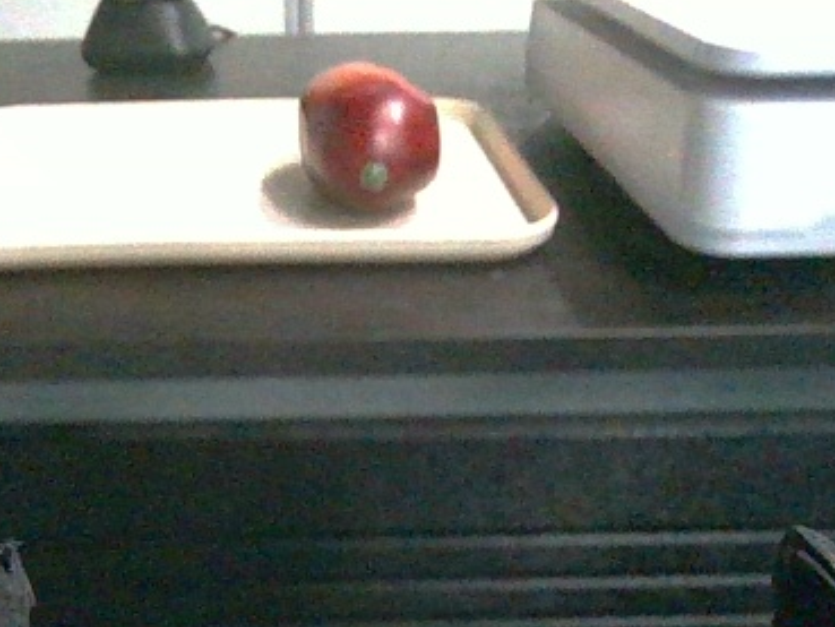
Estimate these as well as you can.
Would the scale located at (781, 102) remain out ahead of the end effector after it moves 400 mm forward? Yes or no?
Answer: no
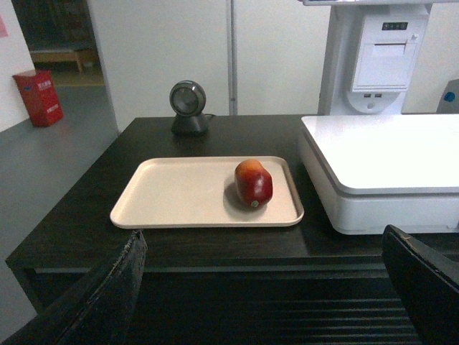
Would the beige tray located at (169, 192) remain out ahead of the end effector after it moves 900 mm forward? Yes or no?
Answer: no
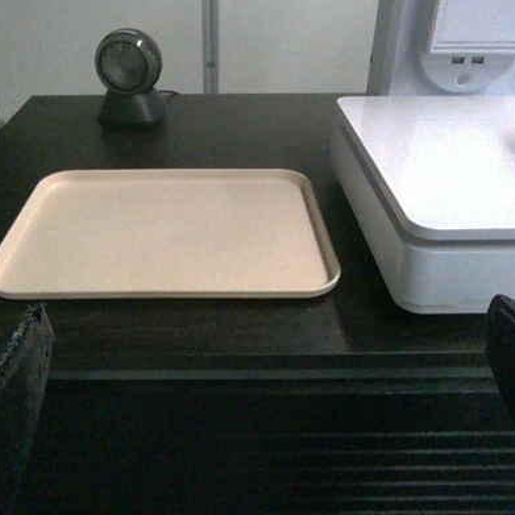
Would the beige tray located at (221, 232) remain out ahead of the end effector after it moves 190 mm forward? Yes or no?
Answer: yes
